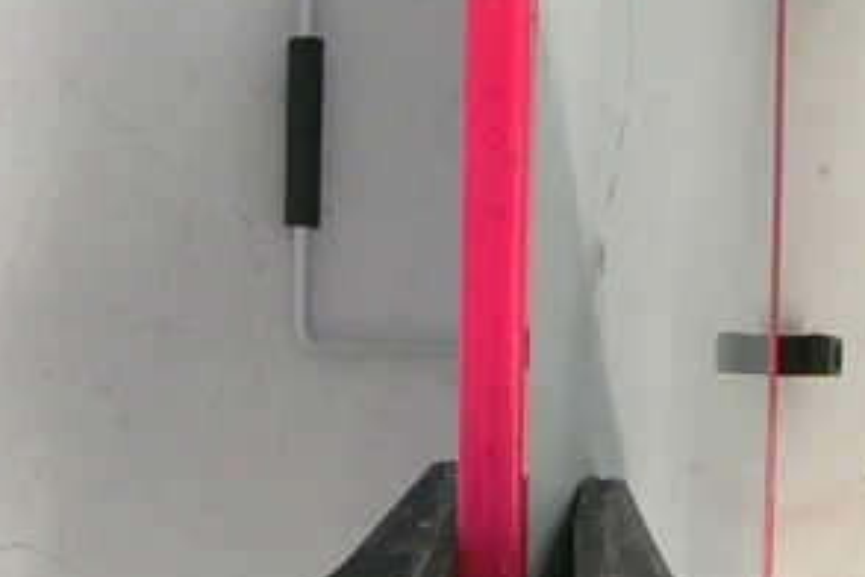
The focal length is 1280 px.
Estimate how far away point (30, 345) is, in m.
0.332
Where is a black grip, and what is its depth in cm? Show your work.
Location: (304, 66)
Edge pixels: (304, 36), (304, 225)
Apparent size = 225 - 36 = 189 px
Real size: about 5.3 cm
Depth = focal length * real size / apparent size = 1280 * 5.3 / 189 = 35.9 cm
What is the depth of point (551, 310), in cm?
13.4
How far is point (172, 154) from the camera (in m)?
0.345
